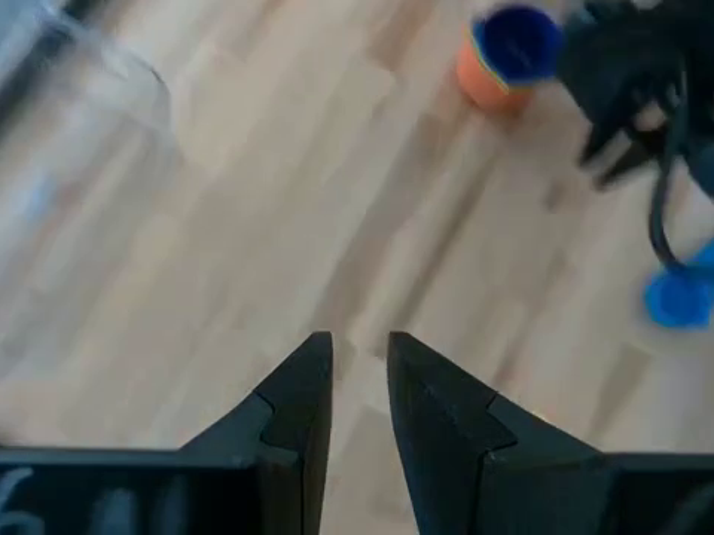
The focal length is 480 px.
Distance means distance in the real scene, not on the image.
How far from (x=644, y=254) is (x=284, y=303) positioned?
0.35m

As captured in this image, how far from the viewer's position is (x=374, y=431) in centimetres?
42.0

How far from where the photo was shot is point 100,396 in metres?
0.39

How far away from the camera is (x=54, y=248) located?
40.1cm

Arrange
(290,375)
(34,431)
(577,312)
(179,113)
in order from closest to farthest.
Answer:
(290,375) → (34,431) → (179,113) → (577,312)

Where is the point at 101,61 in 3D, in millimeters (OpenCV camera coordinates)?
(-240, -194, 434)

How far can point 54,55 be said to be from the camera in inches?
16.69

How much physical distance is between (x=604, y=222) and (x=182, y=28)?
0.45 meters

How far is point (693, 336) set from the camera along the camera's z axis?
0.48m

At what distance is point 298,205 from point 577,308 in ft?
0.92

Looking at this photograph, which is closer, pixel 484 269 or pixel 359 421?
pixel 359 421

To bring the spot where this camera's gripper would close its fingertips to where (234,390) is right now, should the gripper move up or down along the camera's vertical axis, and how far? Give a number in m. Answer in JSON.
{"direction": "down", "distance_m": 0.086}

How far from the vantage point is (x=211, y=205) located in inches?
16.93

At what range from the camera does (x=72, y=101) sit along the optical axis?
424mm

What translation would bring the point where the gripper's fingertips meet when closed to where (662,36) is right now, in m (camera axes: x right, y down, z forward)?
(0.166, -0.148, 0.168)

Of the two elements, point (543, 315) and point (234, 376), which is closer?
point (234, 376)

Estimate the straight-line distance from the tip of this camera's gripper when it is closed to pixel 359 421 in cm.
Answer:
33.0

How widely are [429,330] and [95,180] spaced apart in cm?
33.0

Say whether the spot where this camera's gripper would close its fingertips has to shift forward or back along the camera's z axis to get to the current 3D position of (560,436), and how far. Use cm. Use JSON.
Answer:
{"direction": "back", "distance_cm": 4.5}

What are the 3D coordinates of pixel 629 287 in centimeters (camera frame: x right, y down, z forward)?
(26.1, 1.9, 47.9)

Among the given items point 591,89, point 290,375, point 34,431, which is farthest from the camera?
point 34,431

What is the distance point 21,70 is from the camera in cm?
41.2

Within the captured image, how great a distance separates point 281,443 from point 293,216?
390 millimetres

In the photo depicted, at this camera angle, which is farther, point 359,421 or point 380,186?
point 380,186

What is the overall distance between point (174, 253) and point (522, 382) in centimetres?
33.5

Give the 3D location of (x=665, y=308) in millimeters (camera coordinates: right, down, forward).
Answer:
(281, 38, 458)

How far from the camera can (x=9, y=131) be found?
1.347 feet
